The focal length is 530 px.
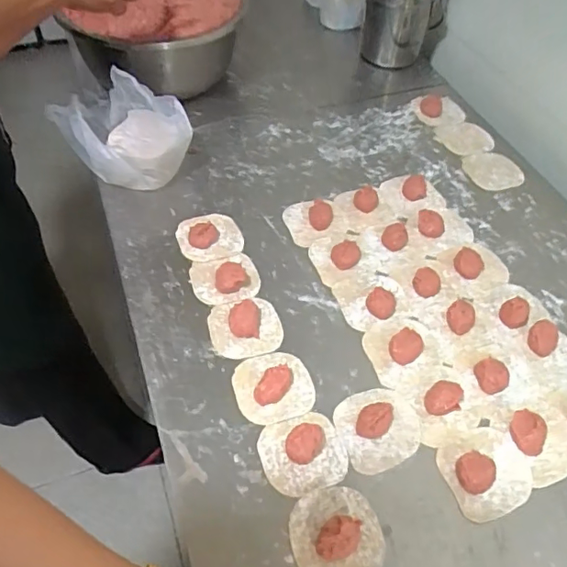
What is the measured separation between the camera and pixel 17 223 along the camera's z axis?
80.6cm

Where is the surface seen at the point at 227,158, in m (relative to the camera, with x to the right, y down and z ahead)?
(-0.081, -0.183, 0.770)

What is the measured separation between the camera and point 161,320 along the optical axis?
0.593 m

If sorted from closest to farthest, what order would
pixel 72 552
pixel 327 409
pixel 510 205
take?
pixel 72 552 → pixel 327 409 → pixel 510 205

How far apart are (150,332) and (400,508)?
312 mm

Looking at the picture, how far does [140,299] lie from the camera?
0.605m

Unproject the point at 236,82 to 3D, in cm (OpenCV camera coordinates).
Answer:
(-7.7, -32.9, 86.3)

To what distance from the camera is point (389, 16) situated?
2.809 ft

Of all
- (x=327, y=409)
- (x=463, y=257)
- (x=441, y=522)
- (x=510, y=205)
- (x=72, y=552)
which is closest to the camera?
(x=72, y=552)

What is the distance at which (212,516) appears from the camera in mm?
469

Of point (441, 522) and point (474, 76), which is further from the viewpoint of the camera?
point (474, 76)

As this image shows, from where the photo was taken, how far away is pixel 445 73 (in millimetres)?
968

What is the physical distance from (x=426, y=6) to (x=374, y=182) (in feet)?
1.076

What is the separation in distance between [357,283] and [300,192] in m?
0.172

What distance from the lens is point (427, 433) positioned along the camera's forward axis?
51.7 cm

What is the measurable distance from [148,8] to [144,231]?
1.056 feet

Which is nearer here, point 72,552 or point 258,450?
point 72,552

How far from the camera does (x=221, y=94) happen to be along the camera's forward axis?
2.816 feet

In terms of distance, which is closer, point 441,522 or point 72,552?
point 72,552

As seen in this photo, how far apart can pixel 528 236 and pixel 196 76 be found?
1.747 feet

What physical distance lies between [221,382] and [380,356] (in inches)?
6.76

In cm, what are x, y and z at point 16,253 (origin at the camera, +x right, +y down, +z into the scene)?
(-40.0, -4.5, 78.9)

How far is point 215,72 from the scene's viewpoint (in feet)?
2.619
